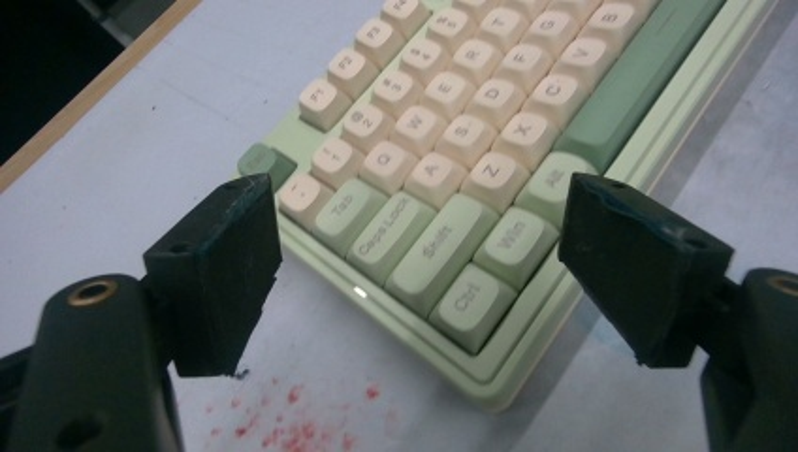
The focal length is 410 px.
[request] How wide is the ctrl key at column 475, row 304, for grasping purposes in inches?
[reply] 0.6
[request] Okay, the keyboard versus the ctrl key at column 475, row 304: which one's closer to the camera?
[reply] ctrl key
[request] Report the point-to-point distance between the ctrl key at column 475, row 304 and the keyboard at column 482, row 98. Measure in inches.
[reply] 3.0
